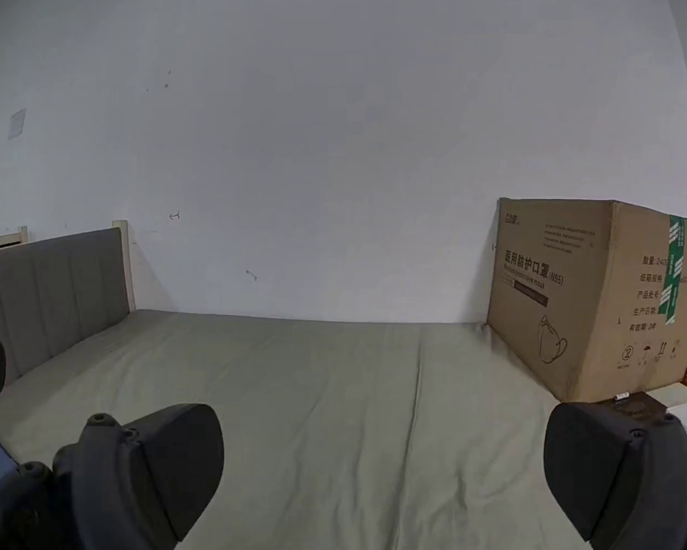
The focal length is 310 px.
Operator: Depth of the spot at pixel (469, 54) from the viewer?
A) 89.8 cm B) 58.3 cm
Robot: A) 89.8 cm
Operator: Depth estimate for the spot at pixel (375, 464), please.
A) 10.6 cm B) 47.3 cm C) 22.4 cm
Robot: B) 47.3 cm
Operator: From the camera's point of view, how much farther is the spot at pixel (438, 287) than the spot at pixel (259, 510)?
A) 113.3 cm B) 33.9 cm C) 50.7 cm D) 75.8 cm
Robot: D) 75.8 cm
